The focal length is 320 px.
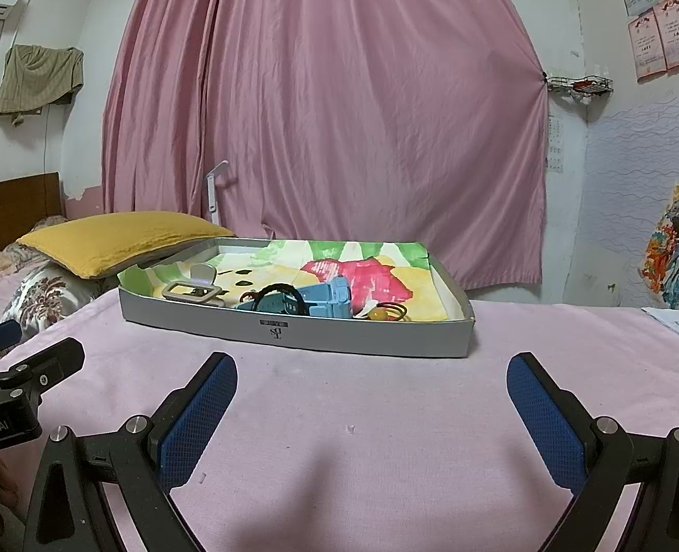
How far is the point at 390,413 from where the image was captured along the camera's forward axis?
0.194 meters

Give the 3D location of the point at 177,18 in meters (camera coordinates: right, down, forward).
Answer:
(-0.961, -1.413, 1.191)

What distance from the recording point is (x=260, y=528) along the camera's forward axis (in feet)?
0.365

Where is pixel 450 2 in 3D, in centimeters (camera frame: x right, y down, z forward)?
(45.5, -119.8, 96.7)

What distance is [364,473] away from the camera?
5.81 inches

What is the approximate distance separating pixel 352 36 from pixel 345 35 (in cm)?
3.5

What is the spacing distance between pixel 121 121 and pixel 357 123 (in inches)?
57.10

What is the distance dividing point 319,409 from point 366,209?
1.227 meters

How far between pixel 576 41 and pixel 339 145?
52.26 inches

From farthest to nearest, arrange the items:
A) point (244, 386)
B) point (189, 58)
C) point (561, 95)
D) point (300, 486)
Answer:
point (189, 58) > point (561, 95) > point (244, 386) > point (300, 486)

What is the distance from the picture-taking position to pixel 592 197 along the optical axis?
107.2cm

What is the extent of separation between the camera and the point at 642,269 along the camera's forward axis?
73.4 cm

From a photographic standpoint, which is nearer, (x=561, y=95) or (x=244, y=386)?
(x=244, y=386)

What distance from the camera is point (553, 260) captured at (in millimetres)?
1270

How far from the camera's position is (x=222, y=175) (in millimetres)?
1463

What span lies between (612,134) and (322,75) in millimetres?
1279

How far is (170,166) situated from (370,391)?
1681 millimetres

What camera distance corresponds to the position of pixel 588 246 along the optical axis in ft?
3.650

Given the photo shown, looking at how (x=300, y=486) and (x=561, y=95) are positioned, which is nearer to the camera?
(x=300, y=486)

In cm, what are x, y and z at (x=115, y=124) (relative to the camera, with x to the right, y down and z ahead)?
(-139.6, -89.1, 144.8)

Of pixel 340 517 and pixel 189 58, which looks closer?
pixel 340 517

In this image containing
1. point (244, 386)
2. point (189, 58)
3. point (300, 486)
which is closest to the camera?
point (300, 486)

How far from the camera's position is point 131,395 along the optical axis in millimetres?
183
